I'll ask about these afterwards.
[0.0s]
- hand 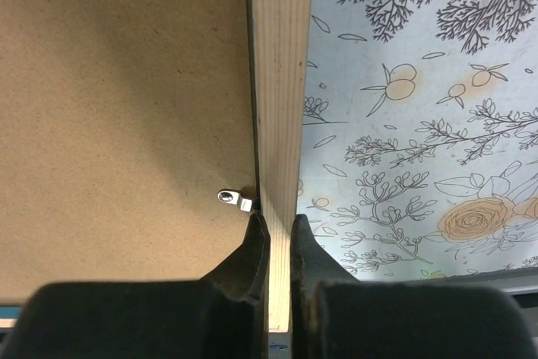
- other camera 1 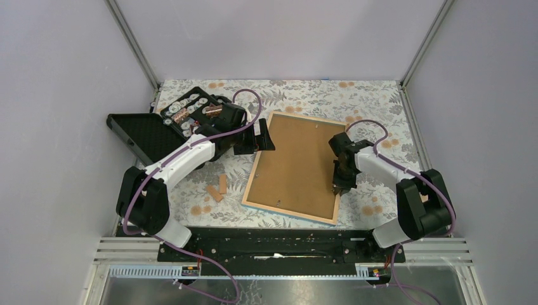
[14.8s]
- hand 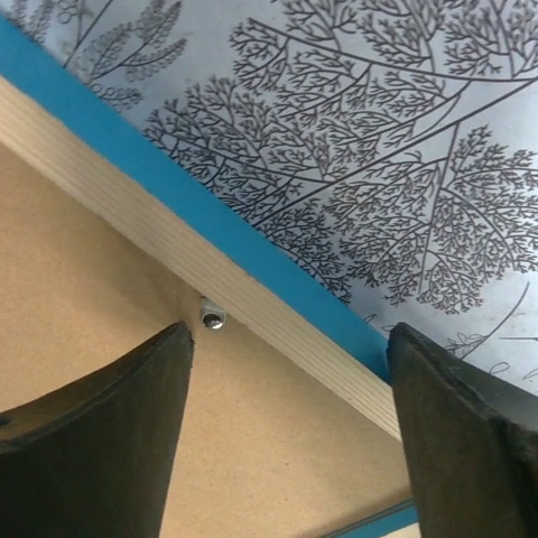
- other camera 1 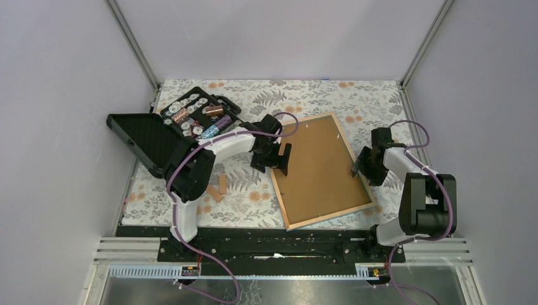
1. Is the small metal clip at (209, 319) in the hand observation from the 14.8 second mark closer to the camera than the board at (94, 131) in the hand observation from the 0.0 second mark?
No
